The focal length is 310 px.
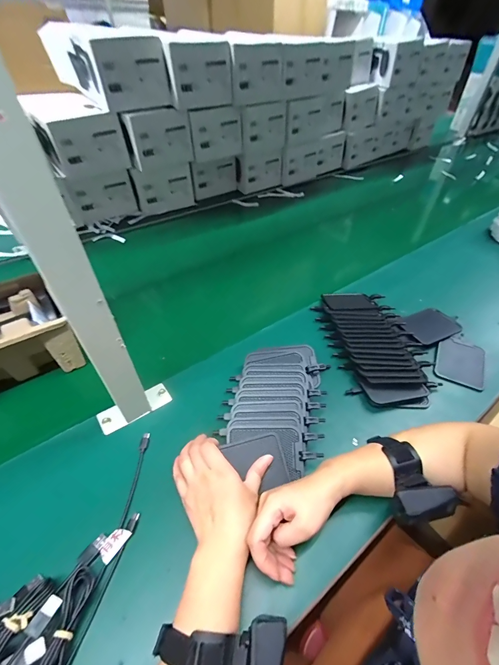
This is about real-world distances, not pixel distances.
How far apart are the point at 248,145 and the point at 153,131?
11.17 inches

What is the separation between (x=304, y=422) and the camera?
0.420m

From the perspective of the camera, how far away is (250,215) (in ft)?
3.534

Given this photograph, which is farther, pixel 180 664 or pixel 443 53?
pixel 443 53

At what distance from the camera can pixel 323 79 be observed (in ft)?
3.135

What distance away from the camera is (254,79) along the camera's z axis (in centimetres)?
83.3

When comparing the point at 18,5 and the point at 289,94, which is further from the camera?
the point at 18,5

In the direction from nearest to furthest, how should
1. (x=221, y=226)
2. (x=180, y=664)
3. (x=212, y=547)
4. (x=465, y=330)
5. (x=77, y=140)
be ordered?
(x=180, y=664) → (x=212, y=547) → (x=465, y=330) → (x=77, y=140) → (x=221, y=226)

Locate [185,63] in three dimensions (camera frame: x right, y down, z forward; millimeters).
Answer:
(-137, -583, 727)

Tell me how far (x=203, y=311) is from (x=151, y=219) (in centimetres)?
34.1

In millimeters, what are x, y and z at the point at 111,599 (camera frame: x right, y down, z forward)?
(-138, 271, 302)

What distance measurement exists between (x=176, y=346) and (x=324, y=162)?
32.42 inches

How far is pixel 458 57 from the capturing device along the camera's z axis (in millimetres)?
1243

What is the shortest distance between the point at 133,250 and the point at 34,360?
507mm

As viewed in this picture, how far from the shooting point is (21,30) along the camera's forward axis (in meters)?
1.818

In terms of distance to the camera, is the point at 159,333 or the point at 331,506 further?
the point at 159,333

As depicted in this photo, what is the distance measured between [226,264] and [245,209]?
19.2 cm

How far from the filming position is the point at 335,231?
1.355m

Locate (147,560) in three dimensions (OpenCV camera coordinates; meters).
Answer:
(-0.110, 0.251, 0.328)

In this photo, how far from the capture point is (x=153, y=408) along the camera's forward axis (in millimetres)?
457

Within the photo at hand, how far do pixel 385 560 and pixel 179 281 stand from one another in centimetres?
90.6

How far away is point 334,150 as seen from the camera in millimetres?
1112

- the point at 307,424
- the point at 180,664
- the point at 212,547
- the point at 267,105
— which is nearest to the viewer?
the point at 180,664
